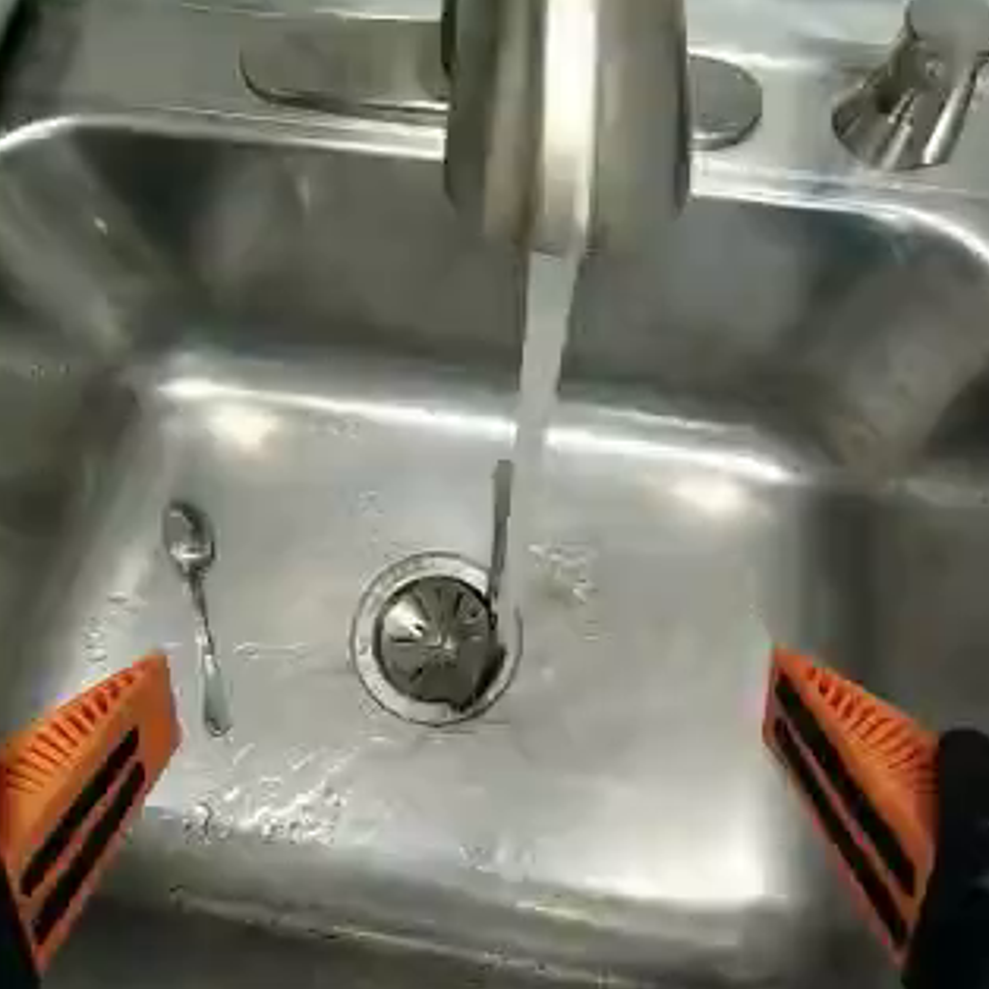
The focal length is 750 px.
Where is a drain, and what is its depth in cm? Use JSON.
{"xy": [429, 656], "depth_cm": 51.2}
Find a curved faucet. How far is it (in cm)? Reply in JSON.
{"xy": [565, 17], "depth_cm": 13.9}
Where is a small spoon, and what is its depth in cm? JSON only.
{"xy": [187, 530], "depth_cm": 51.9}
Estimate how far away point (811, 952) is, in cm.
41.6
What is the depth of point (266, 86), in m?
0.378
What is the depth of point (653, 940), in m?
0.448
